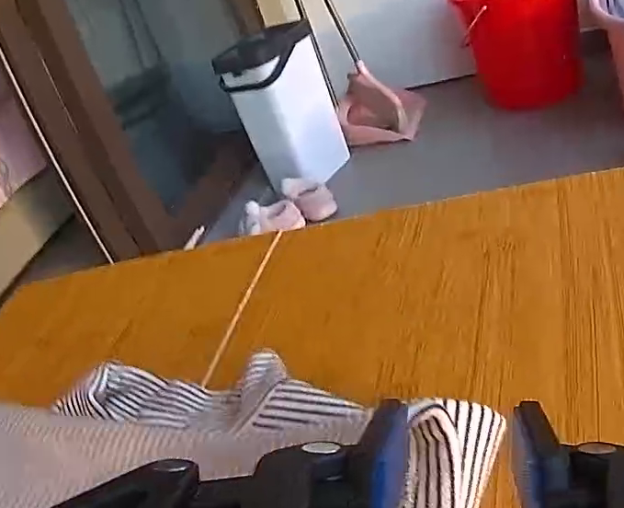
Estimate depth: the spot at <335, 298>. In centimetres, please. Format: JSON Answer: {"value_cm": 36}
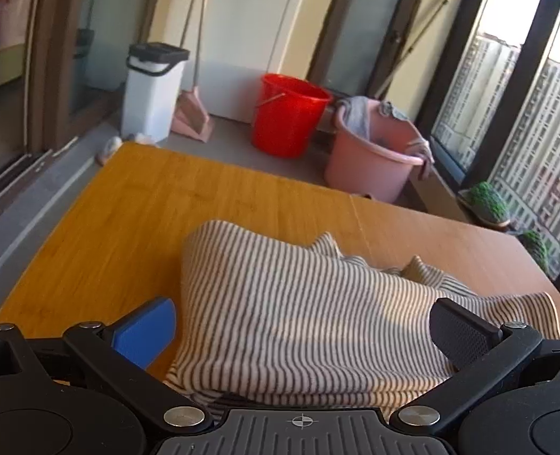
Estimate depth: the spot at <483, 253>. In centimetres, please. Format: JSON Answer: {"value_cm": 44}
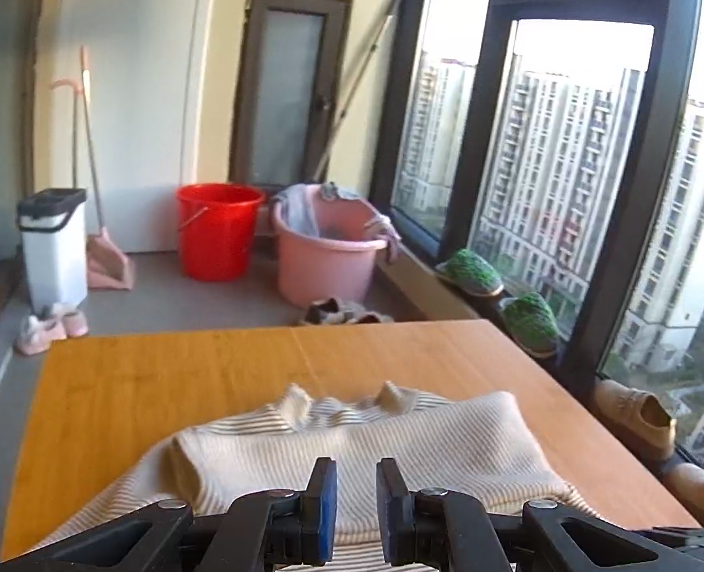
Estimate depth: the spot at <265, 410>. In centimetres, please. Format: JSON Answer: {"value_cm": 36}
